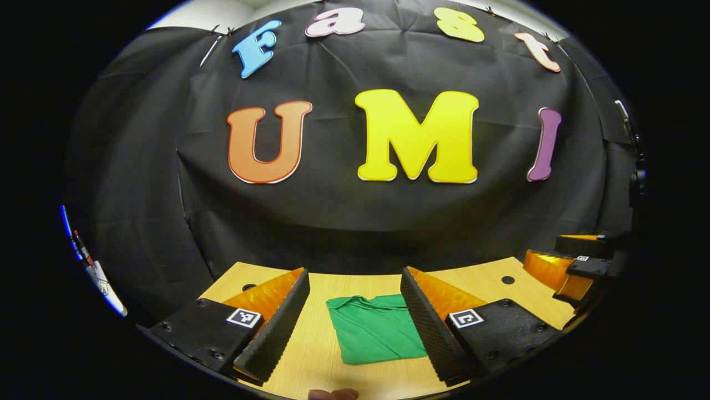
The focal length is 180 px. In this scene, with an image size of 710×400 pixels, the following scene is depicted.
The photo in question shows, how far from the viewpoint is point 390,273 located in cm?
47.6

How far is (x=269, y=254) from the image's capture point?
49.3cm

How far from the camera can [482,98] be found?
28.7cm

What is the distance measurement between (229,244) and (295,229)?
289 mm

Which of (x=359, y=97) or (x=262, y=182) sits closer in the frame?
(x=359, y=97)

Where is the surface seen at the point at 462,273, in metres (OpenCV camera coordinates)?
(0.335, 0.246, 0.436)

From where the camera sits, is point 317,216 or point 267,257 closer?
point 317,216

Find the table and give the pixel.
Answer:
(310,355)

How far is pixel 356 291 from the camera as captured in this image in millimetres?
415

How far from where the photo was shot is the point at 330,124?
0.371 metres

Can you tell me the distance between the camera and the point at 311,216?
0.432 metres

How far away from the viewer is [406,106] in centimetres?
33.7

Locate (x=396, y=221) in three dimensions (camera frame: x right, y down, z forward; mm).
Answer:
(101, 50, 415)

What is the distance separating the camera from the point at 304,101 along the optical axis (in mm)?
361

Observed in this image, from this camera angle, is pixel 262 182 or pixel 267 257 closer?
pixel 262 182

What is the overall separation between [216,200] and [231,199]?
0.220ft

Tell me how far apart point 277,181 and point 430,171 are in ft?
1.221

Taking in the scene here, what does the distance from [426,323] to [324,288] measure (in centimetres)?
42.0
